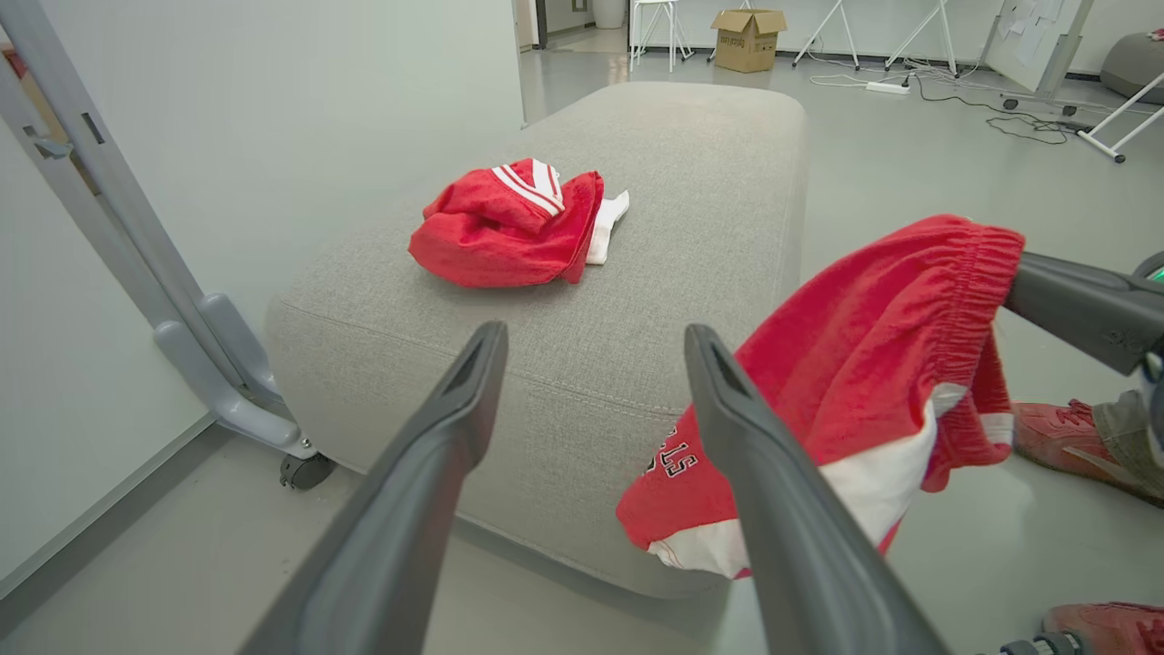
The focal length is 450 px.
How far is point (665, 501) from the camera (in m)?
0.276
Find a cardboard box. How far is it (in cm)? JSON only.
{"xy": [749, 28], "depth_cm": 278.4}
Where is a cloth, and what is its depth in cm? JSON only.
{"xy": [870, 362], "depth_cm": 16.8}
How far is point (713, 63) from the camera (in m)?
3.243
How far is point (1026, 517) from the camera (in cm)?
56.4
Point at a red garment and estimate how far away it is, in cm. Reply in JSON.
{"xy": [503, 235], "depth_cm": 37.2}
